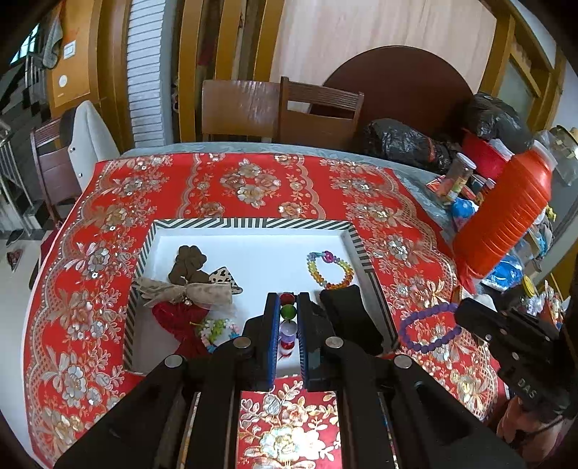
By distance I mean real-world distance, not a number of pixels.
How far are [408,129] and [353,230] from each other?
30.06 inches

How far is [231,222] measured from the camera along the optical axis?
32.9 cm

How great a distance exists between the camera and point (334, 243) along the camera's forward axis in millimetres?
375

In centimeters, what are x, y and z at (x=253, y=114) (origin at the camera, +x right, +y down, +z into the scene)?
(-15.8, -56.6, 85.8)

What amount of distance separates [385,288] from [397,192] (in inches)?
13.19

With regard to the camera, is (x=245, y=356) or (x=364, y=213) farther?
(x=364, y=213)

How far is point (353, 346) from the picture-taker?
74 mm

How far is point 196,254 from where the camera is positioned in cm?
29.7

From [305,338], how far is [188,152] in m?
0.59

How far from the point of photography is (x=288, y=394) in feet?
0.70

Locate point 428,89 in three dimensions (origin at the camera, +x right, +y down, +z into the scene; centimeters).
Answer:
(79.8, -87.6, 85.2)

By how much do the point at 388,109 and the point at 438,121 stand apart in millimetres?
387

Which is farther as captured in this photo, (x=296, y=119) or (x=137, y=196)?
(x=296, y=119)

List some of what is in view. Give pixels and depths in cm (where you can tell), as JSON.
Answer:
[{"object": "red fabric bow", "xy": [177, 321], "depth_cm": 21.3}, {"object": "beige ribbon bow", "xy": [188, 292], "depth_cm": 24.1}, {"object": "multicoloured bead bracelet", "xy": [288, 319]}, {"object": "rainbow bead bracelet", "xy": [331, 269]}]

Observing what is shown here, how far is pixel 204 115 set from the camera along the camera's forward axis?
0.84m

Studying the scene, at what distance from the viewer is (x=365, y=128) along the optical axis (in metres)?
0.83

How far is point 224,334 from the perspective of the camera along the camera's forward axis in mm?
244

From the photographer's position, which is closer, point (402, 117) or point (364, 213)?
point (364, 213)
